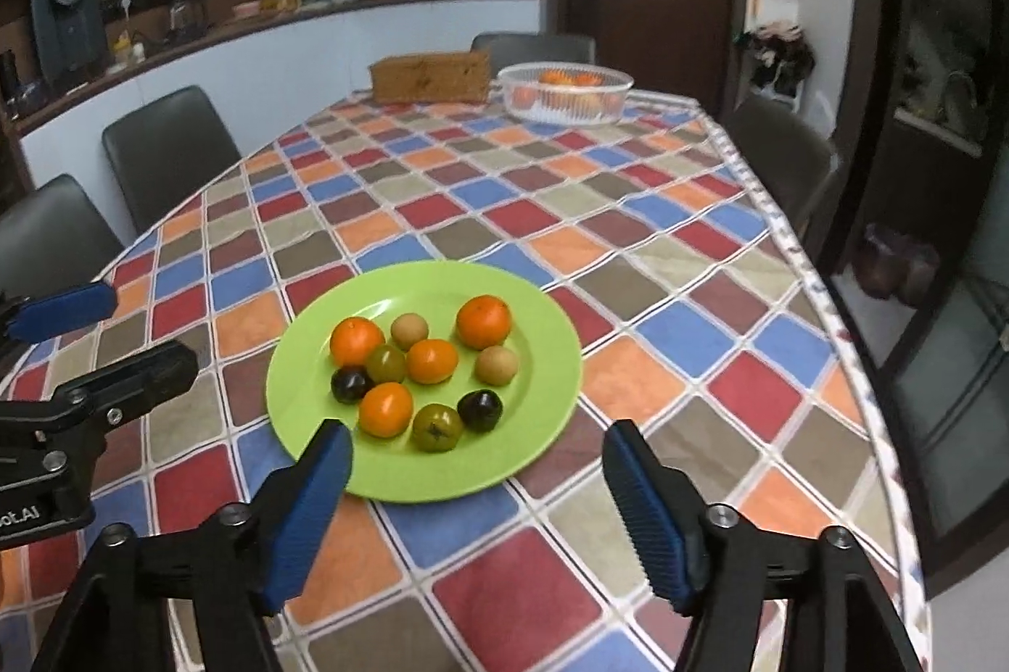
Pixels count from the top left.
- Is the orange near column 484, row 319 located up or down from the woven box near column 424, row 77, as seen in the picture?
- Down.
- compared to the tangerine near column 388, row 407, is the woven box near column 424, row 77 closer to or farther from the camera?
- Farther.
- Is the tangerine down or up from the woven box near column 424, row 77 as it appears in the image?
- Down.
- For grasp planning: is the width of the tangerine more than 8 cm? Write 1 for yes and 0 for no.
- 0
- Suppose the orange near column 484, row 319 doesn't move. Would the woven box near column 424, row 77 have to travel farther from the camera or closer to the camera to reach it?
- Closer.
